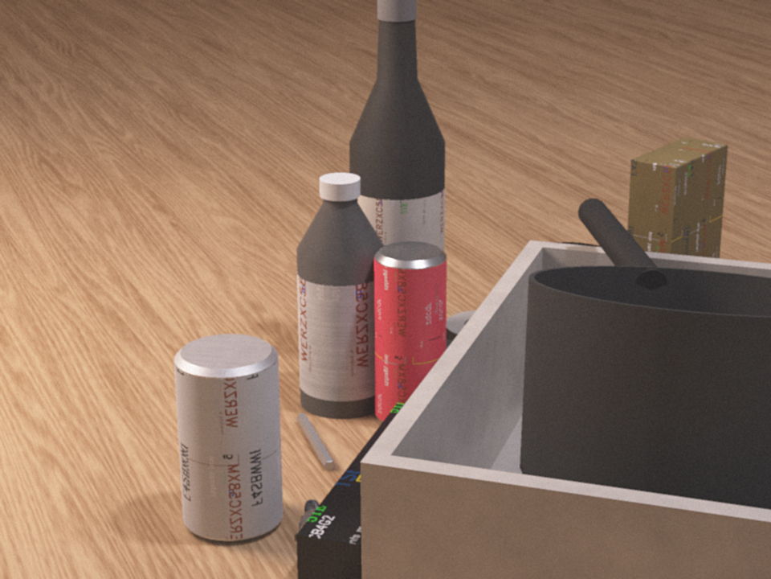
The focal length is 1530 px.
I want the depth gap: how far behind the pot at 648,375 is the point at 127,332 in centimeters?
By about 51.9 centimetres.
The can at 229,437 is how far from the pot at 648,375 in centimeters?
I get 28.2 centimetres.
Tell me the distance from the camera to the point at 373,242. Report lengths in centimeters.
It's roughly 113.9 centimetres from the lens.
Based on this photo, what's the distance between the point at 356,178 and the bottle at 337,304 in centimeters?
Looks like 9.4 centimetres.
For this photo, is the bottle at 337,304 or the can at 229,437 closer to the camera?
The can is closest.
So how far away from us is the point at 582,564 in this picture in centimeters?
I'd say 81.0 centimetres.
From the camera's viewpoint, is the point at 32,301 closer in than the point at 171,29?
Yes
